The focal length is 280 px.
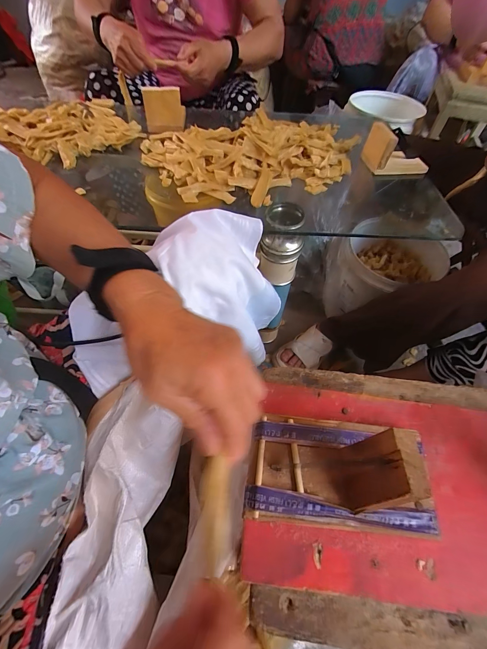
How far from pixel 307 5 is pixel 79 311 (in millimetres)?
1708

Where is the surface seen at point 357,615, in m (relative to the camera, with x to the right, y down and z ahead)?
(0.089, 0.228, 0.217)

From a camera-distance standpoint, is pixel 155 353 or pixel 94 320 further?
pixel 94 320

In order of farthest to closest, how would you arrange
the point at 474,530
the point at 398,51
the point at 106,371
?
the point at 398,51 → the point at 106,371 → the point at 474,530

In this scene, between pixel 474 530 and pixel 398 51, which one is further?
pixel 398 51

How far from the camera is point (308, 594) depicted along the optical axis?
0.222 metres

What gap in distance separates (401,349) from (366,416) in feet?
1.222

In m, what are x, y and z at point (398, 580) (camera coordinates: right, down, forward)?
(0.124, 0.205, 0.221)

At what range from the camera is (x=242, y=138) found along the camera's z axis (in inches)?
20.75

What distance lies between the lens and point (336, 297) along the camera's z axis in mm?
841

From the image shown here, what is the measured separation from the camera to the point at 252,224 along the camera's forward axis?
407 millimetres

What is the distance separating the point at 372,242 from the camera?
821 millimetres

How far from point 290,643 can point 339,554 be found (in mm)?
185

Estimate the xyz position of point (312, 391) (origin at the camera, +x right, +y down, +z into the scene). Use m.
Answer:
(0.077, 0.075, 0.309)

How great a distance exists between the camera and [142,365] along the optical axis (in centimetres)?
18.8

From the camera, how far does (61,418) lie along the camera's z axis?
297 mm

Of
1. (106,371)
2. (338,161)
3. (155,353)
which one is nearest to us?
(155,353)

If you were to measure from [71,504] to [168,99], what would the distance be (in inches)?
27.38

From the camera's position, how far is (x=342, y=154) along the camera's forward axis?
0.569m

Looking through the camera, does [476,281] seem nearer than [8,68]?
Yes

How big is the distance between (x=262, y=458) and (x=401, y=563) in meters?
0.138

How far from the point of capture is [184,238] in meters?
0.368

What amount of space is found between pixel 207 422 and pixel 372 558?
186 mm
